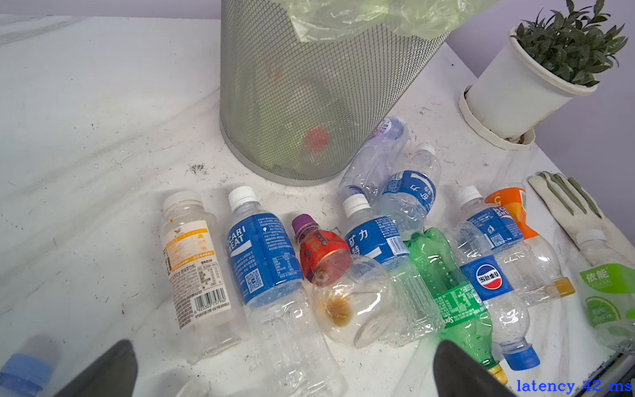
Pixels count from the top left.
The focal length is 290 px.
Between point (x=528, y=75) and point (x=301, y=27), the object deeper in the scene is point (x=528, y=75).
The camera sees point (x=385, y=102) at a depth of 314 mm.
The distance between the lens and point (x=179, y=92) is 417 mm.
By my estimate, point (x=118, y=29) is 435 mm from the camera.
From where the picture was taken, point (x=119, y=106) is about 370 mm away.
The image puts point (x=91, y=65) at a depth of 384 mm.
